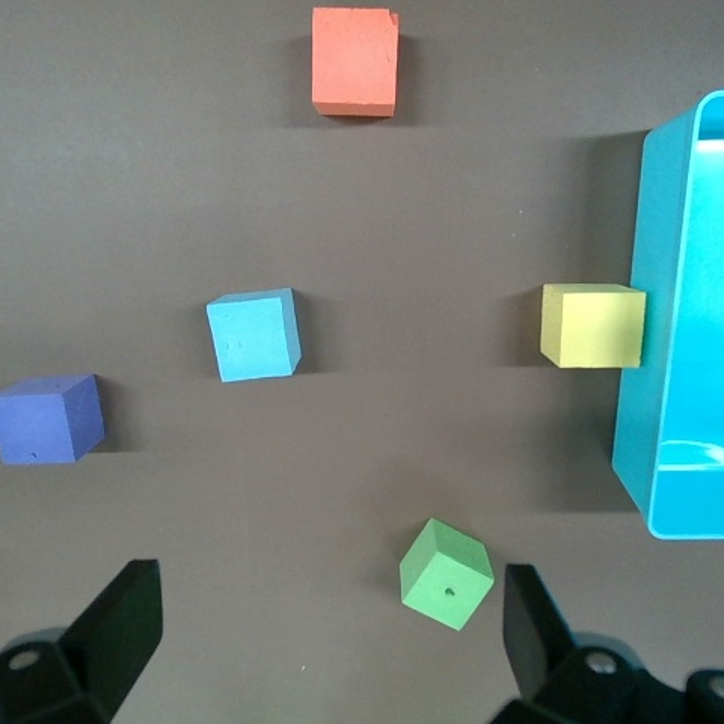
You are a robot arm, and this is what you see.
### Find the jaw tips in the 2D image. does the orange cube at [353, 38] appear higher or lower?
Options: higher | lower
higher

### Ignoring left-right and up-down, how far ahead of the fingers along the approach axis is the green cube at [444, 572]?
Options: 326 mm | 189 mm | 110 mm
326 mm

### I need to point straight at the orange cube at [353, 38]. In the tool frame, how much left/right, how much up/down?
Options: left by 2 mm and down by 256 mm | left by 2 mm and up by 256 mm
left by 2 mm and up by 256 mm

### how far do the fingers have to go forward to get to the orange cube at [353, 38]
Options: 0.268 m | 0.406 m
0.268 m

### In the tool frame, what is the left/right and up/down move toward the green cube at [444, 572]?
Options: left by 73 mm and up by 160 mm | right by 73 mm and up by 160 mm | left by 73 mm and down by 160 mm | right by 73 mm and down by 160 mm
right by 73 mm and down by 160 mm

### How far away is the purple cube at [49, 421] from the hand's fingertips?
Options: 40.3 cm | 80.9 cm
40.3 cm

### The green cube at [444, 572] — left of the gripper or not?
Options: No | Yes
No

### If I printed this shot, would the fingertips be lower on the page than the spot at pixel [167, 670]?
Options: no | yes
no

